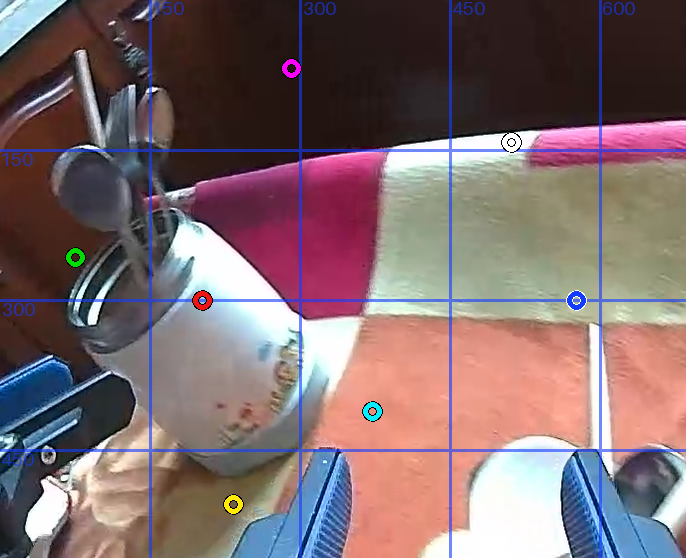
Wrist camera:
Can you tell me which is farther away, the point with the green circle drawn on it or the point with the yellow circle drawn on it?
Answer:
The point with the green circle drawn on it.
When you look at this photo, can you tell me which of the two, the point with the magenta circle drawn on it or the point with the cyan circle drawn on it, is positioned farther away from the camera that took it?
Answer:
The point with the magenta circle drawn on it.
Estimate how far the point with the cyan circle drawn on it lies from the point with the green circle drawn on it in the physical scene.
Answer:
695 millimeters.
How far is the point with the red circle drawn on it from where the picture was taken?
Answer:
290 millimeters.
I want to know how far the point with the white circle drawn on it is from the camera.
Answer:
335 millimeters.
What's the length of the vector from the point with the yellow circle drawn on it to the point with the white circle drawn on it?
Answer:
260 millimeters.
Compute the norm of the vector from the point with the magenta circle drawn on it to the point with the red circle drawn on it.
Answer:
1008 millimeters.
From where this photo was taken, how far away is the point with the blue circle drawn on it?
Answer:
297 millimeters.
